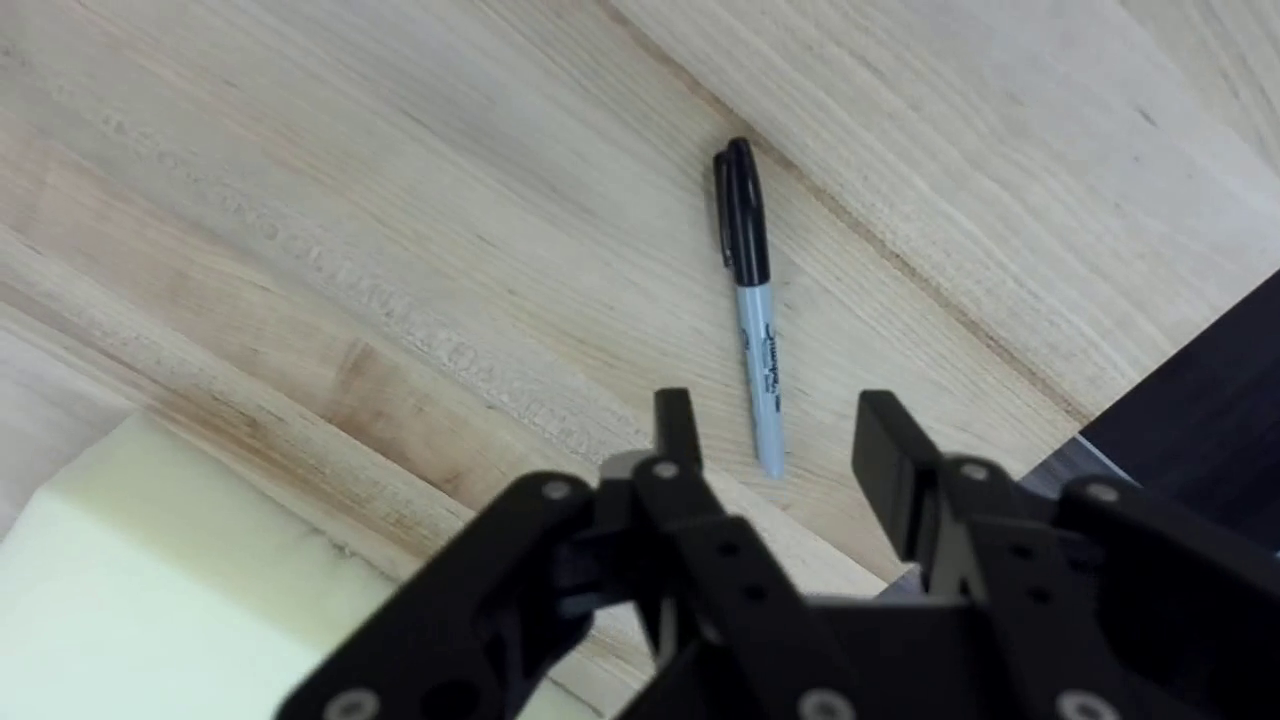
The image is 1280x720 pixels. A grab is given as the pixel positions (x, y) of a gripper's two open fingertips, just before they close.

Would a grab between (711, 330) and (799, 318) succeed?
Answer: Yes

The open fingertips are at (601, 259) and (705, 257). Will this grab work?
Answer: No

